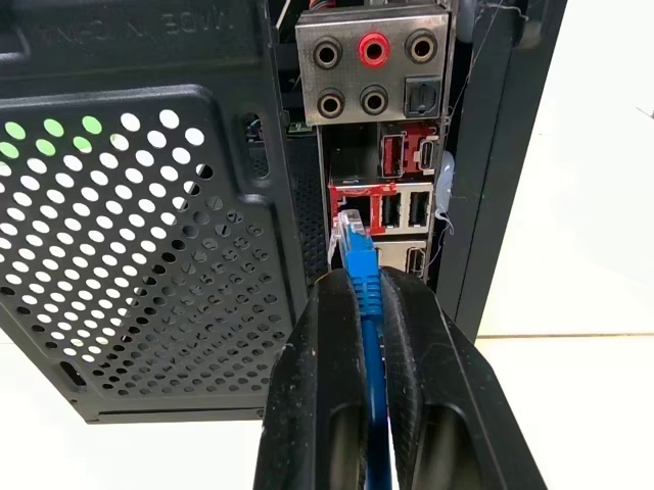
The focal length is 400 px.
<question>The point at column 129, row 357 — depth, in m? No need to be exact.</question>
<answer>0.17 m from the camera.</answer>
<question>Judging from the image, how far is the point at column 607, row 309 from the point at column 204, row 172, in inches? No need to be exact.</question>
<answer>Somewhere around 9 in.</answer>
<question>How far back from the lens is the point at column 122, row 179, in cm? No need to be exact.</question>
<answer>Its depth is about 12 cm.</answer>
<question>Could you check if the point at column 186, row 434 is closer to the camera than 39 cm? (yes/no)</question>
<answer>Yes.</answer>
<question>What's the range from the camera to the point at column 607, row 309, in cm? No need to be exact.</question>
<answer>Around 23 cm.</answer>
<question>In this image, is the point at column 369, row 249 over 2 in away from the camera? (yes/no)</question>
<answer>Yes.</answer>
